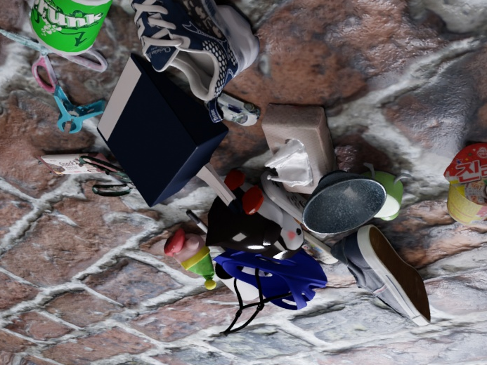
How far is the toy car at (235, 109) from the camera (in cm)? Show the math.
Edge pixels: (216, 101), (259, 117)
Physical size: about 7.0 cm
Size in pixels = sqrt((259 - 216)^2 + (117 - 101)^2) = 46 px
Focal length: about 640 px
Distance from the camera = focal length * physical size / size in pixels = 640 * 7.0 / 46 = 97.4 cm
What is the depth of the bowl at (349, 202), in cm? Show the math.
Edge pixels: (307, 202), (384, 202)
Physical size: about 12.1 cm
Size in pixels = 384 - 307 = 77 px
Distance from the camera = focal length * physical size / size in pixels = 640 * 12.1 / 77 = 100.6 cm
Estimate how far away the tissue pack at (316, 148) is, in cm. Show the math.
Edge pixels: (298, 105), (298, 192)
Physical size: about 13.8 cm
Size in pixels = 192 - 105 = 87 px
Distance from the camera = focal length * physical size / size in pixels = 640 * 13.8 / 87 = 101.5 cm
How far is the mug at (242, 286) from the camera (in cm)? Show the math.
Edge pixels: (212, 255), (266, 276)
Physical size: about 12.6 cm
Size in pixels = sqrt((266 - 212)^2 + (276 - 255)^2) = 58 px
Distance from the camera = focal length * physical size / size in pixels = 640 * 12.6 / 58 = 139.0 cm
